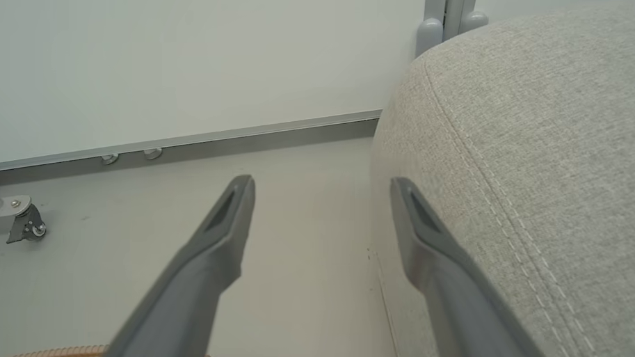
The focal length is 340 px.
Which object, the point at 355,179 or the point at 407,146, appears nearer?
the point at 407,146

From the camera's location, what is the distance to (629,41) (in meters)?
0.198

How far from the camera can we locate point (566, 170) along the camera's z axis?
0.159 metres

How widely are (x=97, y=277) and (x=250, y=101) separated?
0.384 metres

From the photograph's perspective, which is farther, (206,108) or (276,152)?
(276,152)

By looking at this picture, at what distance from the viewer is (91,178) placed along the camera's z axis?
0.712 meters

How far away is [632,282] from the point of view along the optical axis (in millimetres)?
124

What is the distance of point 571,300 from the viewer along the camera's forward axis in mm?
132

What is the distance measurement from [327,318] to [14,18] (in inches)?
24.47

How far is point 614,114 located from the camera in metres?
0.166

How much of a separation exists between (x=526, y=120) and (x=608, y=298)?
95mm

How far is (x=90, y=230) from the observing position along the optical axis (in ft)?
2.023

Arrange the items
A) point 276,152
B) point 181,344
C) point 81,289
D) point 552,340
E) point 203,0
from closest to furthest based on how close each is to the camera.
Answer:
point 181,344, point 552,340, point 203,0, point 81,289, point 276,152

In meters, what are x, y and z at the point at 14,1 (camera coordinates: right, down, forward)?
(-0.432, -0.252, 0.443)

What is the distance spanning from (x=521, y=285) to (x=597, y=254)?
0.101 feet

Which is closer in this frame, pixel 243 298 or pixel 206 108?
pixel 243 298

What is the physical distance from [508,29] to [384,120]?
11.7 cm

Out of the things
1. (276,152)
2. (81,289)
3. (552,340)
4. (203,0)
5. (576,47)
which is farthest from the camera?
(276,152)

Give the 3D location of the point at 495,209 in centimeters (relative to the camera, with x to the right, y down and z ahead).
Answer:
(8.7, 1.5, 17.0)

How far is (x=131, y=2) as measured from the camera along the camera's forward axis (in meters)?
0.460

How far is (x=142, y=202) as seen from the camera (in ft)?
2.117

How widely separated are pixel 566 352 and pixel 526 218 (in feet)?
0.180

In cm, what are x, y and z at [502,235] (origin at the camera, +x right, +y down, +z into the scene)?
(8.6, 2.7, 16.2)
